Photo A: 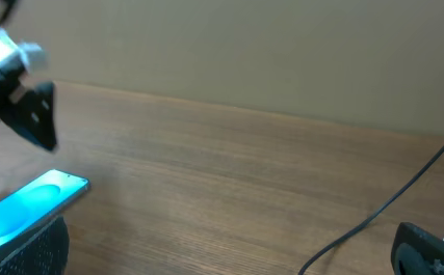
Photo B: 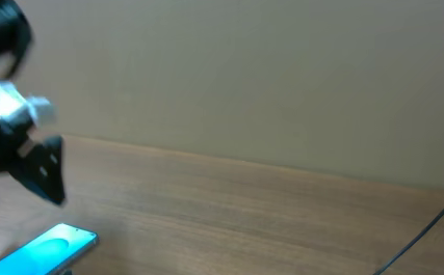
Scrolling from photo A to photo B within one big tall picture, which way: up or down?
up

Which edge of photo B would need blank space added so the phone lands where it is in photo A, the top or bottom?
bottom

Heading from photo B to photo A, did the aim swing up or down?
down

